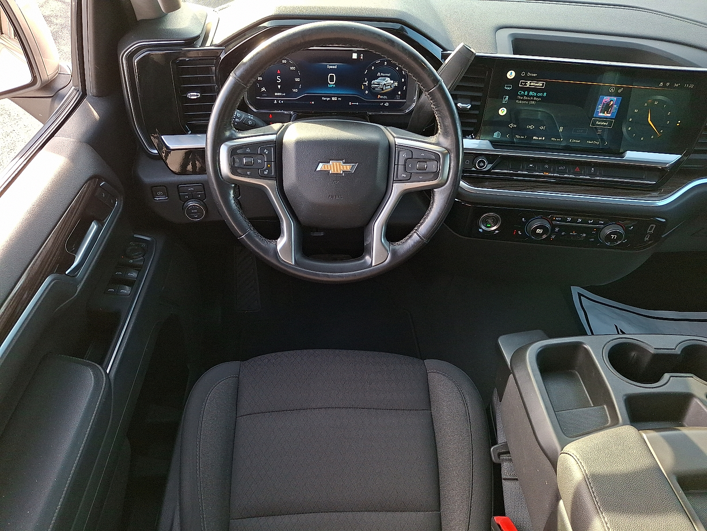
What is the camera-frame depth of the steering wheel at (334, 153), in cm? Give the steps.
Opposite edges: (334, 21), (334, 282)
Actual span parallel to the image plane ≈ 39.9 cm
Apparent span = 282 − 21 = 261 px
Focal length ≈ 510 px
Depth = focal length × actual span ÷ apparent span = 510 × 39.9 ÷ 261 = 78.0 cm
